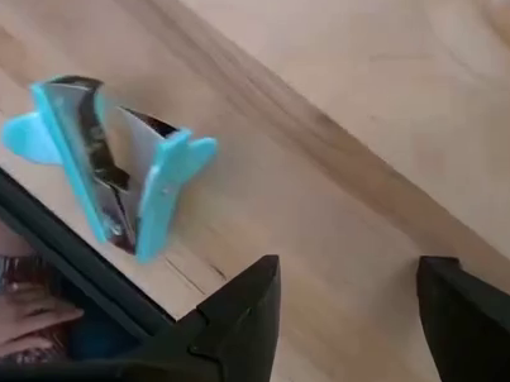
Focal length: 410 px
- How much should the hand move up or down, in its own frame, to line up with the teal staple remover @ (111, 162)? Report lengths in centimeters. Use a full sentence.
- The up/down offset of the teal staple remover @ (111, 162) from the tool axis, in the end effector's frame, is 2.4 centimeters up.
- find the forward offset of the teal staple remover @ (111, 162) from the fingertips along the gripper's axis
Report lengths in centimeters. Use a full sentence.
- Counting only the direction the gripper points, the teal staple remover @ (111, 162) is ahead of the jaw tips by 2.0 centimeters.
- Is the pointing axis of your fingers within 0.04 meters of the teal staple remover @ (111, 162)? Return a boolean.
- false
